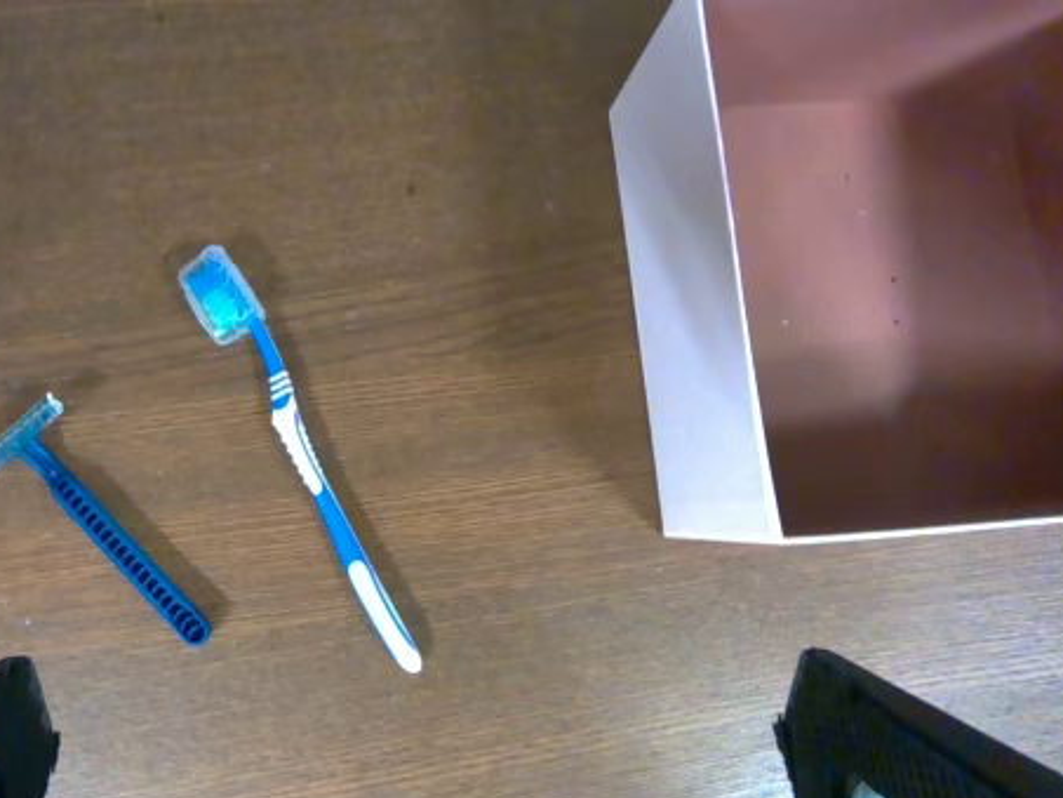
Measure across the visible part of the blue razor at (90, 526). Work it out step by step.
Actual size ≈ 11.2 cm
Edges: (7, 432), (195, 646)
Size in the image = √((195 − 7)² + (646 − 432)²) = 285 px
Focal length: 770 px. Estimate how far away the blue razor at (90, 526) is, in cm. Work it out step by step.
Distance from the camera = focal length × actual size / size in the image = 770 × 11.2 / 285 = 30.3 cm
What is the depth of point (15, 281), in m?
0.318
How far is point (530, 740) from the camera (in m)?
0.307
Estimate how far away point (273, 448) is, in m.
0.315
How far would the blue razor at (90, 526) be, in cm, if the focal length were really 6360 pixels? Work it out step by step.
Distance from the camera = focal length × actual size / size in the image = 6360 × 11.2 / 285 = 249.9 cm
